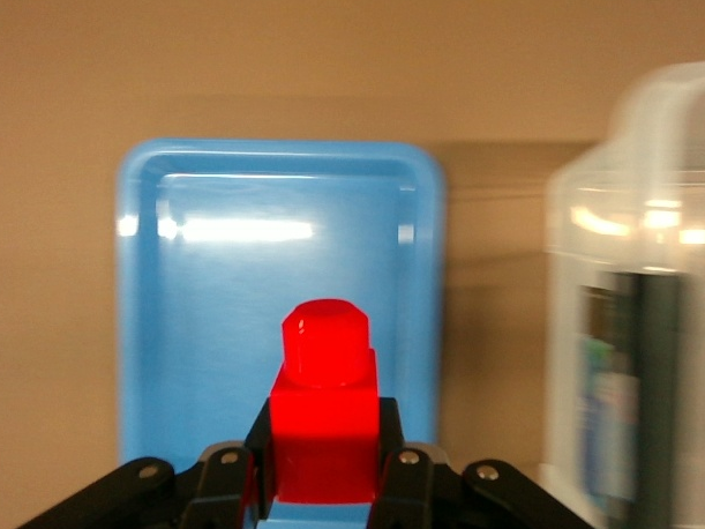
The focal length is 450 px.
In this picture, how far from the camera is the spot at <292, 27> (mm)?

Close to 381mm.

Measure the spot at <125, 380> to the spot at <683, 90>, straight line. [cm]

Just about 42.6cm.

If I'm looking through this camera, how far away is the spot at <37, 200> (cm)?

Close to 39.5cm.

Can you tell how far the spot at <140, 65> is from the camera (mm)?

It's about 386mm away.

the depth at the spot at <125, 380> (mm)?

Roughly 375mm.

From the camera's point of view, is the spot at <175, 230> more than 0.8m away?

No.

